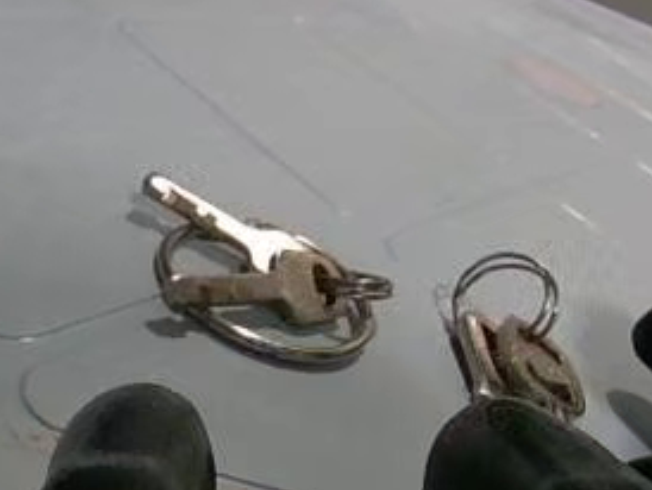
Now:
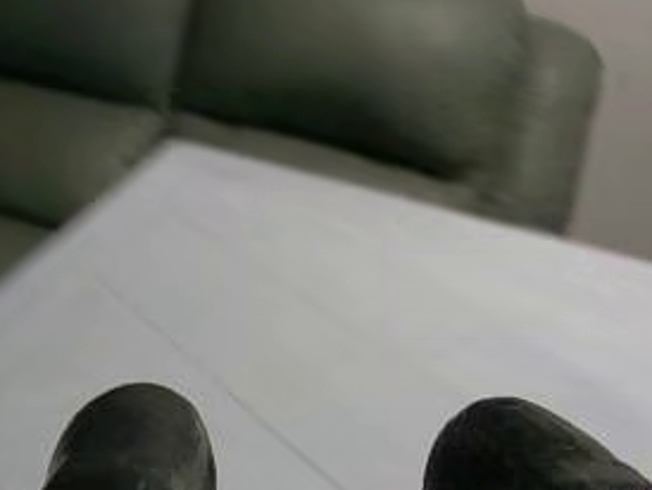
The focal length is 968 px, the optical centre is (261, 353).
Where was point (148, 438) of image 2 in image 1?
on the gripper
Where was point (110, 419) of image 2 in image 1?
on the gripper
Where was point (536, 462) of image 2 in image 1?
on the gripper
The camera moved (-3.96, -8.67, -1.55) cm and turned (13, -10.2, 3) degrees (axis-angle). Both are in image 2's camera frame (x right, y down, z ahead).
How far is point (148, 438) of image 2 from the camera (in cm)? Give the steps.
In image 1: it moves with the camera, so can't triangulate
Depth: about 8.6 cm
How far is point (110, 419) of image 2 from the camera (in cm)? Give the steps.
In image 1: it moves with the camera, so can't triangulate
Depth: about 9.2 cm
